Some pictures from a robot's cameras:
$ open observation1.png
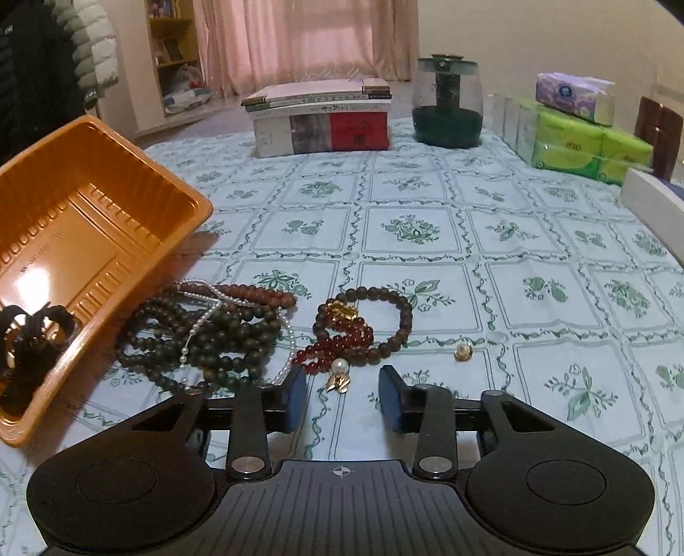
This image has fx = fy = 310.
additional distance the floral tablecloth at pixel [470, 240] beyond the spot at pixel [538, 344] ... 89 mm
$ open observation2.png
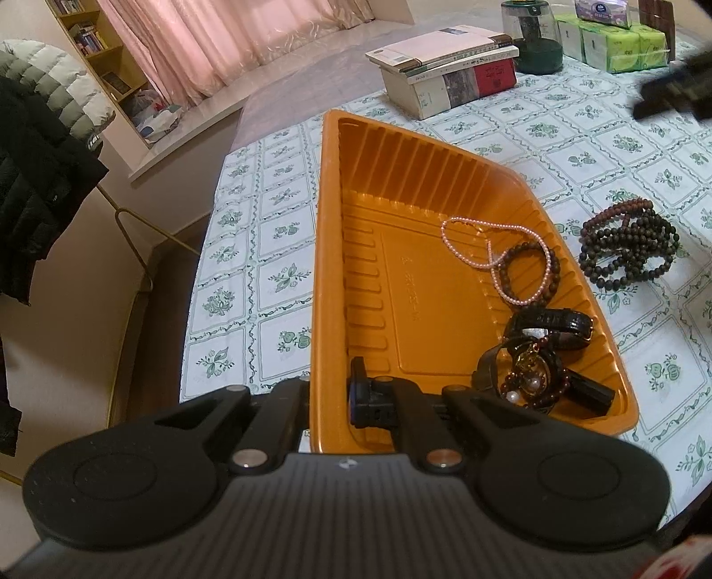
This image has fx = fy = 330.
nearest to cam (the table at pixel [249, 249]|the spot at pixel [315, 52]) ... The table at pixel [249, 249]
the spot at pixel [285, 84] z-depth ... 970 mm
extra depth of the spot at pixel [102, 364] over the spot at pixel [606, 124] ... 673 mm
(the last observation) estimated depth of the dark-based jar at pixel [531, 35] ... 442 mm
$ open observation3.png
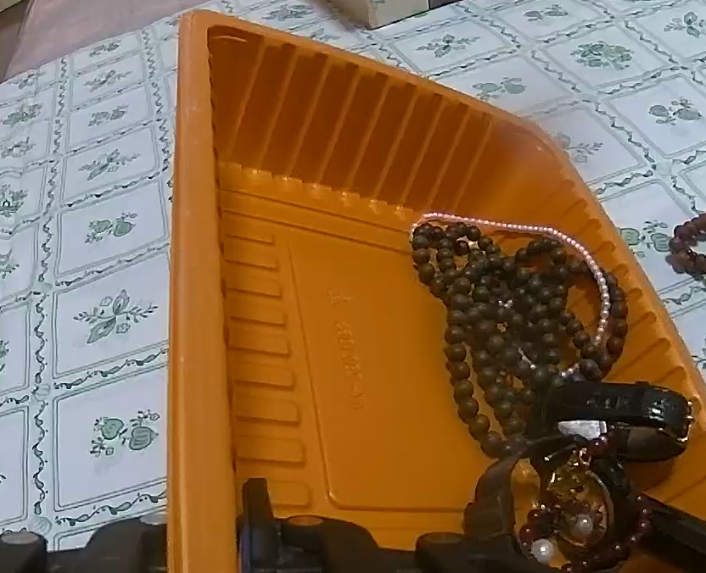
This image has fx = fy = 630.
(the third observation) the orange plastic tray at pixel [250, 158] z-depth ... 287 mm
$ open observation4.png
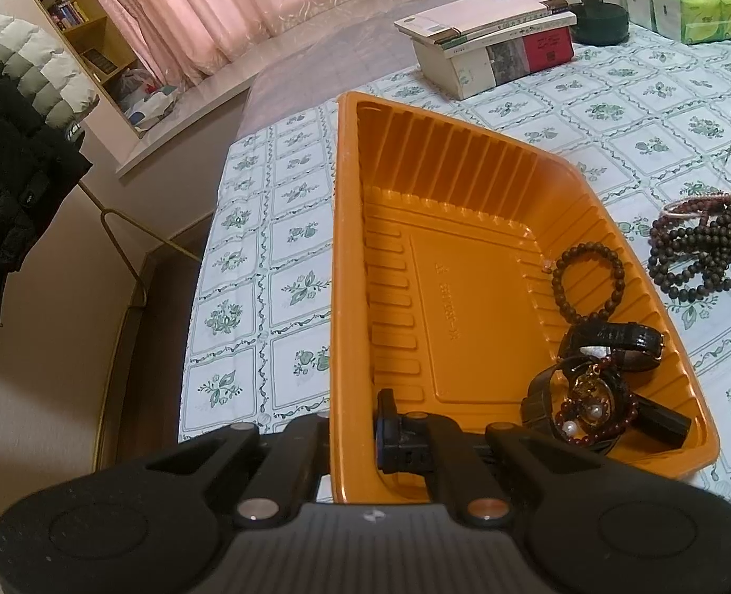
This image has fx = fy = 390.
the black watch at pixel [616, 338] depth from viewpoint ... 185 mm
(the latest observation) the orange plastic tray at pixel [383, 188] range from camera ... 285 mm
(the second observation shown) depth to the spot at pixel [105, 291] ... 1118 mm
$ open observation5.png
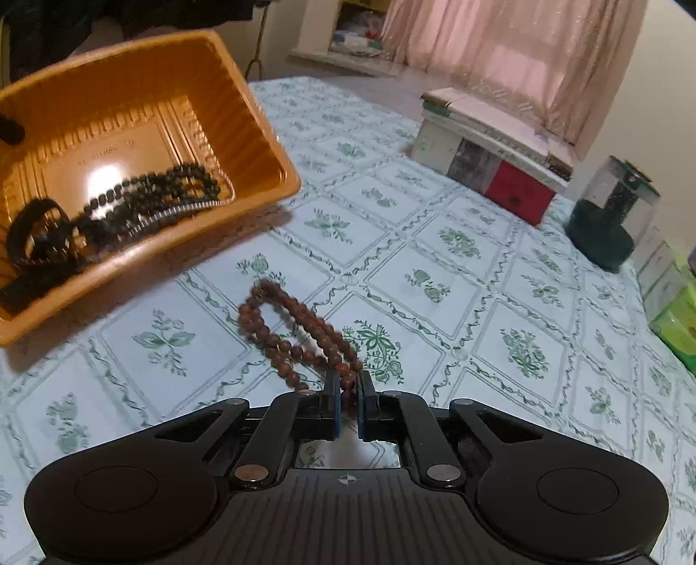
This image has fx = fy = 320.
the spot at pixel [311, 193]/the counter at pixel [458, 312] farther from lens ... The spot at pixel [311, 193]
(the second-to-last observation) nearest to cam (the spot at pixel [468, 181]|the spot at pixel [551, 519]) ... The spot at pixel [551, 519]
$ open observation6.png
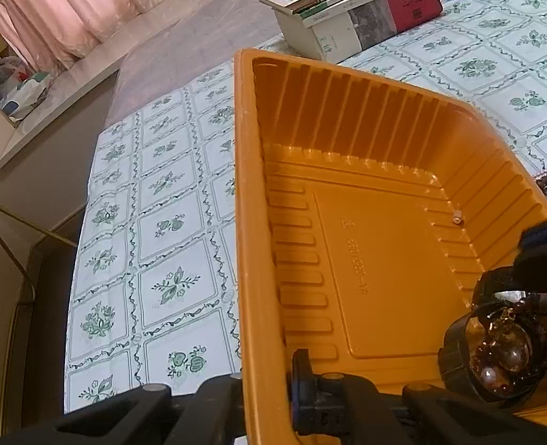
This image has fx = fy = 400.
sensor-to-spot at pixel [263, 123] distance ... 270 mm
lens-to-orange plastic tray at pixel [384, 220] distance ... 250 mm
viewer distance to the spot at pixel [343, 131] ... 280 mm
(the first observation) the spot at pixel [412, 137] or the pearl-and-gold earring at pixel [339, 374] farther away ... The spot at pixel [412, 137]
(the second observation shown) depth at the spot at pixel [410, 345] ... 202 mm
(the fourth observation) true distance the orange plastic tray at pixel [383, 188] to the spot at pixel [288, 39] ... 1553 mm
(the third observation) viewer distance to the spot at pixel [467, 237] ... 308 mm
